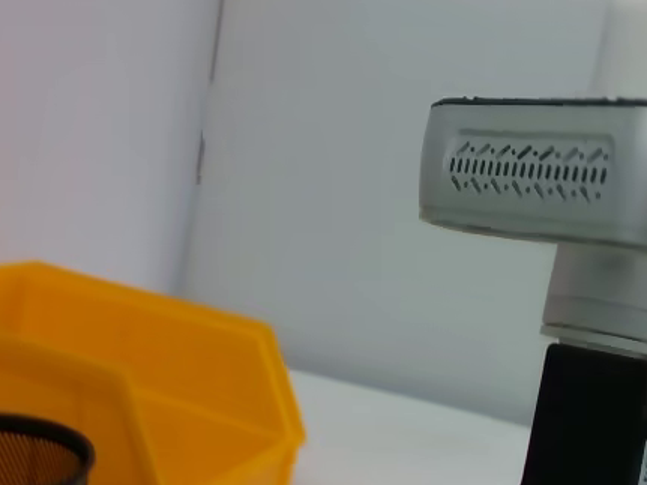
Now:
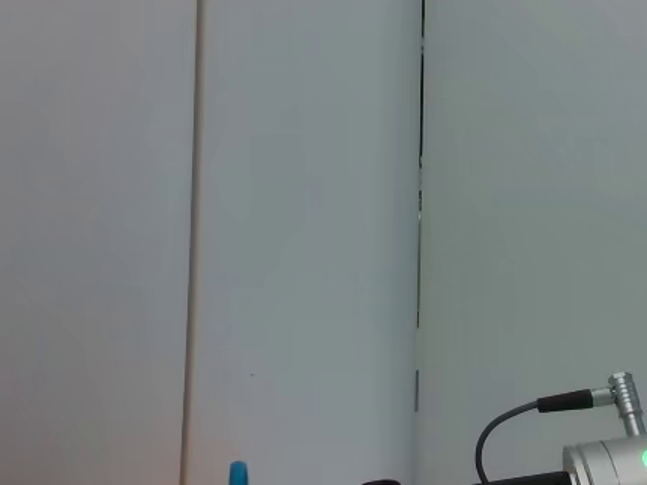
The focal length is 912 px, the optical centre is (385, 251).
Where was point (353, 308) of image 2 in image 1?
[141, 61]
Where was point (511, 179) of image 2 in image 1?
out of view
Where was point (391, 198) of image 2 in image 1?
out of view
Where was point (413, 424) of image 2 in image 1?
[192, 193]
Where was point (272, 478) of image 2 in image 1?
[31, 235]
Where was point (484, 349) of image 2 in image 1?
[277, 126]
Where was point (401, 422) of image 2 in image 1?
[179, 190]
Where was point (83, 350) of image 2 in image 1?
out of view
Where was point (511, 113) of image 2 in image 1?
out of view
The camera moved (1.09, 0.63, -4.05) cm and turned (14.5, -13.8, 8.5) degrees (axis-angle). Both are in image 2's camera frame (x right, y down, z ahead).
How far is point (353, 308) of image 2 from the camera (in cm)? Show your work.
Same point in image 1: (141, 61)
Lens distortion: small
Corrected for the turn = (141, 61) rotated by (-14.5, 13.8, -8.5) degrees = (361, 317)
Disparity in y = 317 - 308 = 9 px, too small to triangulate
Depth ≈ 83.4 cm
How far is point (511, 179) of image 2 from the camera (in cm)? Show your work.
Same point in image 1: out of view, so can't triangulate
Depth ≈ 93.9 cm
